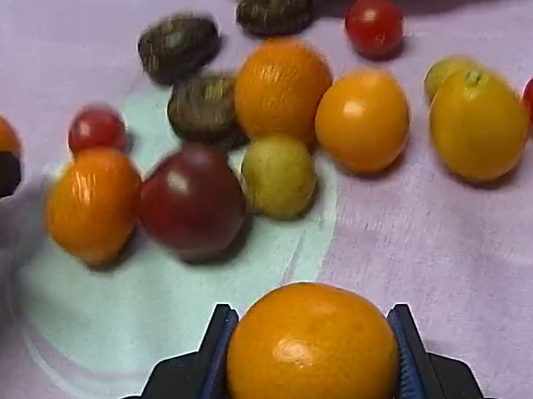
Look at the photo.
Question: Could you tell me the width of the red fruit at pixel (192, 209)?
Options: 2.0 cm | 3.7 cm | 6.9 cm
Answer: 3.7 cm

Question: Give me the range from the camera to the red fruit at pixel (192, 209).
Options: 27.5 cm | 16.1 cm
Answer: 16.1 cm

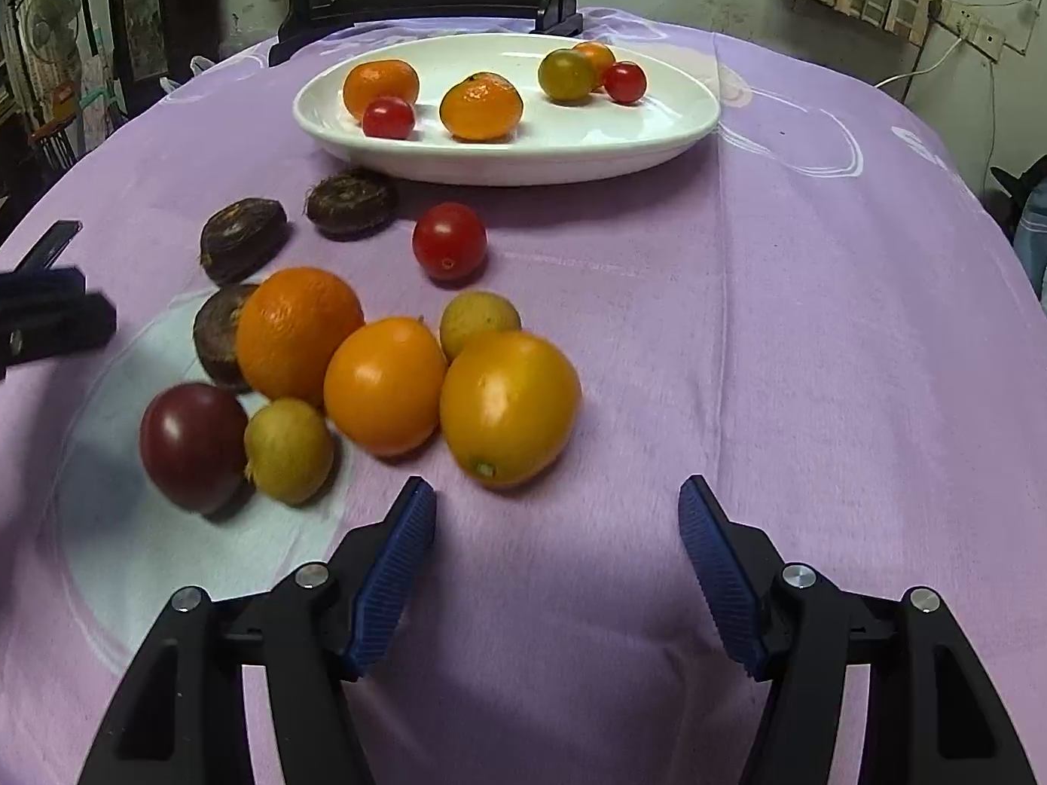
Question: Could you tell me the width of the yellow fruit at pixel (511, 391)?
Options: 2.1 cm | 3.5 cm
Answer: 3.5 cm

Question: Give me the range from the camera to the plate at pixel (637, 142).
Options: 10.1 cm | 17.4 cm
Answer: 17.4 cm

